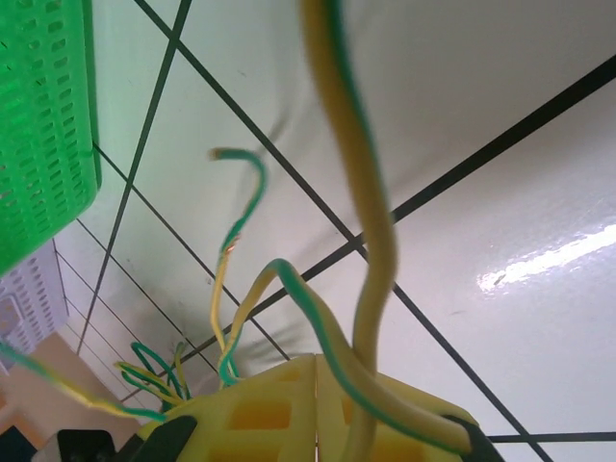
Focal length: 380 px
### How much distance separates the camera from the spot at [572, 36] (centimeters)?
~7.8cm

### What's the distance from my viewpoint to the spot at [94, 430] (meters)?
~0.266m

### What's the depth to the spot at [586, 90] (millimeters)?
~81mm

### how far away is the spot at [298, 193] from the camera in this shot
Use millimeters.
~144mm

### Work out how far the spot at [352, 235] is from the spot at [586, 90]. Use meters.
~0.080m

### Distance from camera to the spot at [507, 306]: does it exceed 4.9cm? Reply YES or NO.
YES

